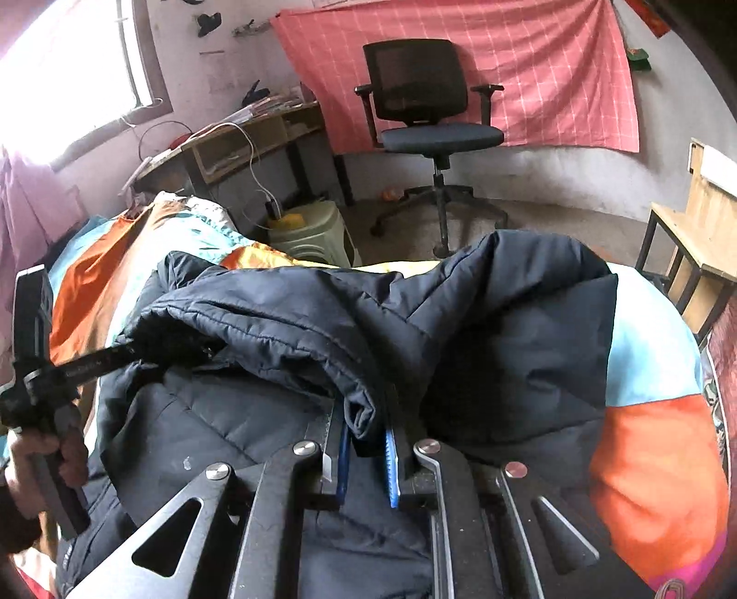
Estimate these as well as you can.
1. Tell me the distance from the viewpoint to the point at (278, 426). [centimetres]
About 13.7 cm.
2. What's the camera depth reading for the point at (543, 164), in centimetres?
About 116.1 cm.
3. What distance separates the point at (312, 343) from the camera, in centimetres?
About 10.7 cm.
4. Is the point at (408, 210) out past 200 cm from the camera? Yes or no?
No.
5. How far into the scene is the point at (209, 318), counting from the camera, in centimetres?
About 12.7 cm.
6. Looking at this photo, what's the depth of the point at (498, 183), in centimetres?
About 135.5 cm.
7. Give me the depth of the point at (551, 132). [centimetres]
About 99.3 cm.
